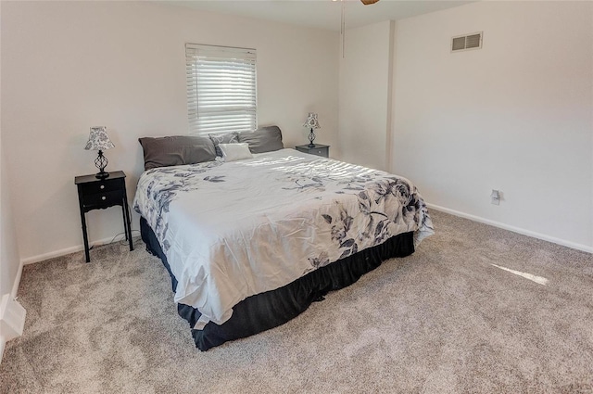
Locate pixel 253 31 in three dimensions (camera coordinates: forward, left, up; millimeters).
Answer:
(4070, 493, 1896)

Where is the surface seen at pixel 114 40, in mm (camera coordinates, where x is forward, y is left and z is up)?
(3193, 1633, 1404)

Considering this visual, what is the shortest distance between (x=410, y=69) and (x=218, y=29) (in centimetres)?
226

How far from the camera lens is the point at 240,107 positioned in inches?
163

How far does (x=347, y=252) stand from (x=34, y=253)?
2.71 m

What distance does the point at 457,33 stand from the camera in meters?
3.74

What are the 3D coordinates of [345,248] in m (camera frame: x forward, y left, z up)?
(2.46, -0.34, -0.36)

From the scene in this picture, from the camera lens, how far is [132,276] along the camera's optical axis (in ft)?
9.17

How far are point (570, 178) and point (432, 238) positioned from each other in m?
1.28

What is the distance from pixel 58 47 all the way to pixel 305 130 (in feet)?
9.35

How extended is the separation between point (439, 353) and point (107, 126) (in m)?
3.24

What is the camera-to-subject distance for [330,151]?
17.3 feet

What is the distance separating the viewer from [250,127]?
4.33 meters

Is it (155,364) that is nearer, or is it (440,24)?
(155,364)

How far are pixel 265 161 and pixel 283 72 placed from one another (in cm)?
146

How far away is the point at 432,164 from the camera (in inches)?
168

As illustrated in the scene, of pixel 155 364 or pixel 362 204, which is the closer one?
pixel 155 364

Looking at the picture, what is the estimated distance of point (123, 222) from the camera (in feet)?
11.5

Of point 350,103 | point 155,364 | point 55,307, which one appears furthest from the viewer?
point 350,103

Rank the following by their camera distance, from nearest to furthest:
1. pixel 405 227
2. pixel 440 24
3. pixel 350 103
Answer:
pixel 405 227 → pixel 440 24 → pixel 350 103

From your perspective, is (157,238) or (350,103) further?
(350,103)

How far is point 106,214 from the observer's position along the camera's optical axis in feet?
11.2

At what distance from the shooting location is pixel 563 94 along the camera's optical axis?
10.0 ft
